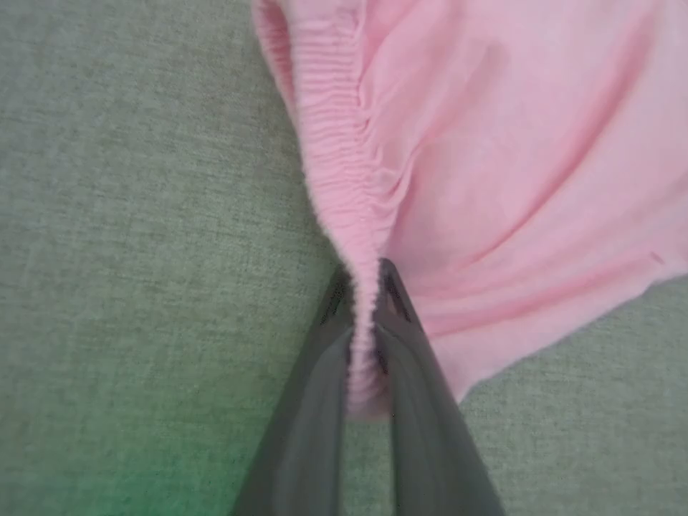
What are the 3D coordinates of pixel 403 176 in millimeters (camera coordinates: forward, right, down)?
(97, 16, -23)

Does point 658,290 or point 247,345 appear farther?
point 658,290

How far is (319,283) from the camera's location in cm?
9.5

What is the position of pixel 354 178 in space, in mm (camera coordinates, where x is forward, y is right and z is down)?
(93, 3, -22)

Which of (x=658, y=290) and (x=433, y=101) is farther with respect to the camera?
(x=658, y=290)

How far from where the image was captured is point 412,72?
0.103 m

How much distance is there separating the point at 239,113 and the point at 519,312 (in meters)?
0.100

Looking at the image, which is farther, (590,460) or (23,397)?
(590,460)

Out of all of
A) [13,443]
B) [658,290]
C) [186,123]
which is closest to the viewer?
[13,443]

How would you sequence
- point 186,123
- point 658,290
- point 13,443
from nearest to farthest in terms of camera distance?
point 13,443 → point 186,123 → point 658,290

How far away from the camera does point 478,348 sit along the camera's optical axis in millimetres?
94

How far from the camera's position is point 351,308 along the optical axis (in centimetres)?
8.0

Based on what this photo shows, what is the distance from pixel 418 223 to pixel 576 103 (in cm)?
7.6

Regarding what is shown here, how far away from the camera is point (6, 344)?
0.254 ft

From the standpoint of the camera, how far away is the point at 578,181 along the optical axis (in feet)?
0.354

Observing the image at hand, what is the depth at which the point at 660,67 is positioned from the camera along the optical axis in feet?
0.405

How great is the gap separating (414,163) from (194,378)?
0.262 feet

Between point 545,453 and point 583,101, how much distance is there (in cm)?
11.5

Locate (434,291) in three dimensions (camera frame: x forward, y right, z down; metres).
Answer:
(0.096, 0.025, 0.009)

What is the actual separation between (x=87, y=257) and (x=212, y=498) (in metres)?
0.064

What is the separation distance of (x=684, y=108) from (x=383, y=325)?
0.495 feet

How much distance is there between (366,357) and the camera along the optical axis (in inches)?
3.13

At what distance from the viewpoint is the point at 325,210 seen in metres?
0.088
